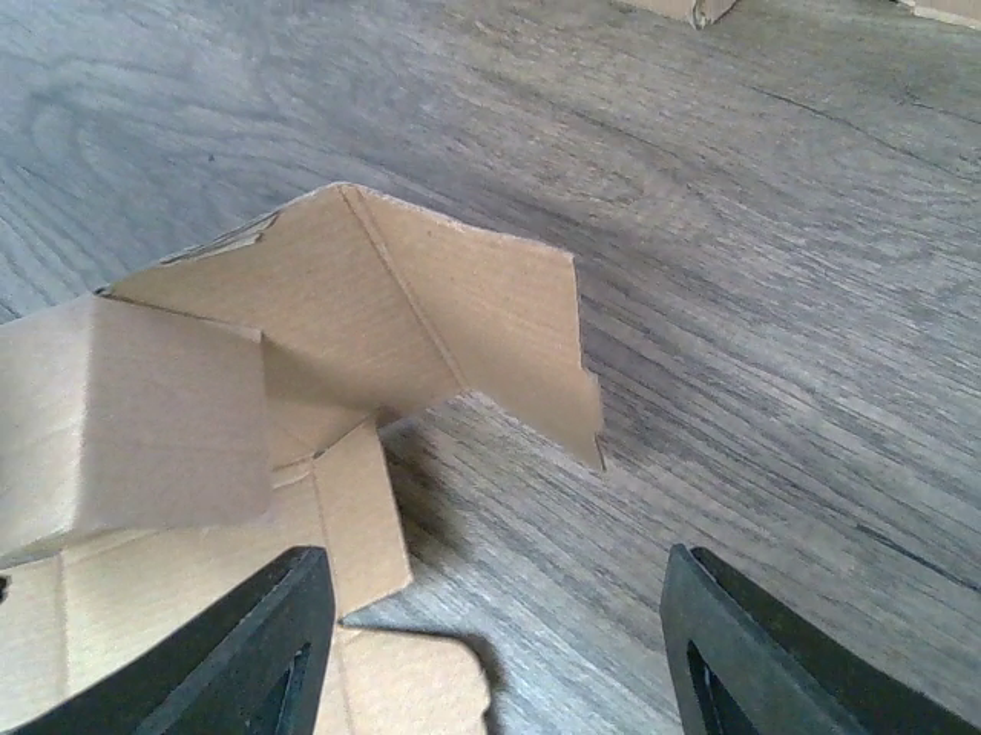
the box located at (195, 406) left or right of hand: Left.
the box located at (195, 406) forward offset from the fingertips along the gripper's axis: 0.051m.
